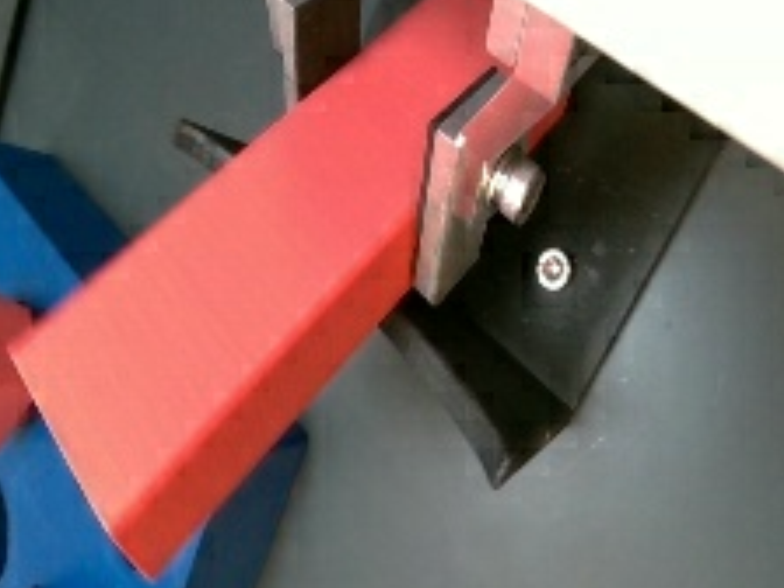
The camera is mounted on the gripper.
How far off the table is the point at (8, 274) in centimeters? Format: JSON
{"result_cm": 5.0}

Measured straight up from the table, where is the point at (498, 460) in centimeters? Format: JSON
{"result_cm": 7.3}

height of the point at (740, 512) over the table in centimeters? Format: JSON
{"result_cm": 0.0}

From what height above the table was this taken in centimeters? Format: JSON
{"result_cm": 18.8}

